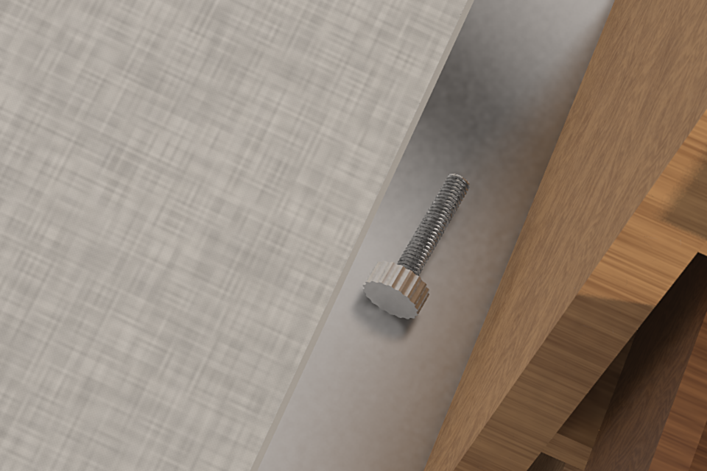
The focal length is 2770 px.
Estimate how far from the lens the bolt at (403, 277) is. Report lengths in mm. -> 841 mm
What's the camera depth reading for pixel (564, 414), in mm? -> 672 mm
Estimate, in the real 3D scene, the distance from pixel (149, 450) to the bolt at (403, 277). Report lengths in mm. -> 710 mm
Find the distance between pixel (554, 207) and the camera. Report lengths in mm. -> 782 mm
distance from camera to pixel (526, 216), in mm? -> 876 mm
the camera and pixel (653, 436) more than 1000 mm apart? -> no
